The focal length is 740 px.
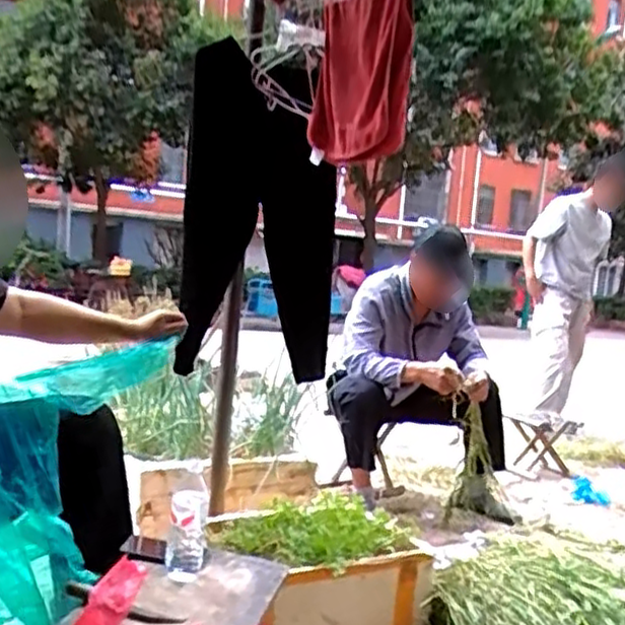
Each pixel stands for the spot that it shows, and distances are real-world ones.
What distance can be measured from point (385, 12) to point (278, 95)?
11.51 inches

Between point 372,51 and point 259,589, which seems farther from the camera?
point 372,51

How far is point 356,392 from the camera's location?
259.8 cm

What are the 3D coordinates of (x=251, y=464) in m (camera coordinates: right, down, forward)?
(-0.191, 0.473, 2.269)

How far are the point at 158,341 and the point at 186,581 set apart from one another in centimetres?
59.6

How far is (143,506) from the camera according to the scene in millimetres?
2070

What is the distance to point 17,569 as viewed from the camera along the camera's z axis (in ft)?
3.85

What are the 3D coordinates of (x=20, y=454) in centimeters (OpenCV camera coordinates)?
(-50.0, 24.2, 124.2)

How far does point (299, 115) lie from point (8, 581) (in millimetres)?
1140

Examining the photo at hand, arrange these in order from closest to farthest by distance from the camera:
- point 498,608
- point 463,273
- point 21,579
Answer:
1. point 21,579
2. point 498,608
3. point 463,273

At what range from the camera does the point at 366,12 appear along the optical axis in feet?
5.25

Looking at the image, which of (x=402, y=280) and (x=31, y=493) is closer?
(x=31, y=493)

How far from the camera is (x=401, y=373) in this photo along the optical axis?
99.51 inches

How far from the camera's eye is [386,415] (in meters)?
2.81

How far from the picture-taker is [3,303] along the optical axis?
5.311 feet

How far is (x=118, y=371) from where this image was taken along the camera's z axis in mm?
1495

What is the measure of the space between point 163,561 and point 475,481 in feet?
5.35

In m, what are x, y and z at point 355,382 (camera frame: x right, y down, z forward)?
(0.154, 0.248, 2.615)

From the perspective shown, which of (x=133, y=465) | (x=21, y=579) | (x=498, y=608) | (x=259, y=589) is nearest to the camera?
(x=21, y=579)

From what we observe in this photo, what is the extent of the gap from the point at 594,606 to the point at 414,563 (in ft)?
1.68

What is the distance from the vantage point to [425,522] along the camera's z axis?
2.78m

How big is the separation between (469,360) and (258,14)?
61.96 inches

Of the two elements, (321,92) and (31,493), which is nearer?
(31,493)
